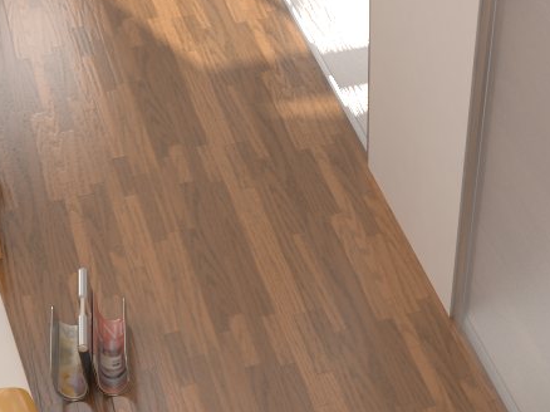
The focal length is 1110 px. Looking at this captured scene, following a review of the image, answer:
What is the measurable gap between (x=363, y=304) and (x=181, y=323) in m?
0.52

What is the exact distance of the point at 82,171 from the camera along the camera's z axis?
3690 millimetres

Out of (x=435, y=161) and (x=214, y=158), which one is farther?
(x=214, y=158)

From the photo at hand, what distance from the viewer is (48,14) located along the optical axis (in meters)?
4.38

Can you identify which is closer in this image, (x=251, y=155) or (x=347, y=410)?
(x=347, y=410)

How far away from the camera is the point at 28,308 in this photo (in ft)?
10.7

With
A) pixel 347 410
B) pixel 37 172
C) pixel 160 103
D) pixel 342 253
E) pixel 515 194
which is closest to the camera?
pixel 515 194

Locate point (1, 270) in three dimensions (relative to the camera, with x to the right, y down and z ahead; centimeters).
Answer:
(-79, 19, 337)

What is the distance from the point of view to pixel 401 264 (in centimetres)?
331

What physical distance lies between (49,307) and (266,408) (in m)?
0.73

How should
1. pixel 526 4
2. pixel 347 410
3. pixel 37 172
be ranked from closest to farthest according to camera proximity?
pixel 526 4 < pixel 347 410 < pixel 37 172

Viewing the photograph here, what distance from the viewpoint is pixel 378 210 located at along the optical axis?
138 inches

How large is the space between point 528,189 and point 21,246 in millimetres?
1654

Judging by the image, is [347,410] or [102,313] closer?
[347,410]

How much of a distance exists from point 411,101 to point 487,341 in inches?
27.3

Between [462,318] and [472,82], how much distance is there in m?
0.79

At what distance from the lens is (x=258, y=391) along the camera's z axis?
2986 millimetres

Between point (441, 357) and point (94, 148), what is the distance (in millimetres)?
1411

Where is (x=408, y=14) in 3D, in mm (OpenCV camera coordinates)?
(352, -504, 2932)

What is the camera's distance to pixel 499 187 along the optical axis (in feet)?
8.58

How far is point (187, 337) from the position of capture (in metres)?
3.14

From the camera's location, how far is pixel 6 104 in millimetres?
3970

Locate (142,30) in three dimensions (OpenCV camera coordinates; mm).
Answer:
(-486, -651, 4283)
